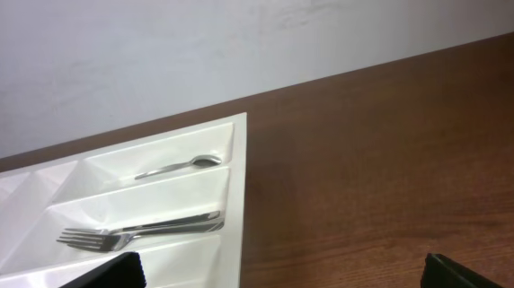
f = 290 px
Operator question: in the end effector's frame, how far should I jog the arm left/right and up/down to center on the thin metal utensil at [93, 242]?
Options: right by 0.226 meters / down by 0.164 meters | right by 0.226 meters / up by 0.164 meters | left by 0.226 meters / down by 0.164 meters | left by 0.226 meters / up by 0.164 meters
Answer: left by 0.226 meters / down by 0.164 meters
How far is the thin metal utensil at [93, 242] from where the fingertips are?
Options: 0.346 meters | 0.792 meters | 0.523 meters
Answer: 0.346 meters
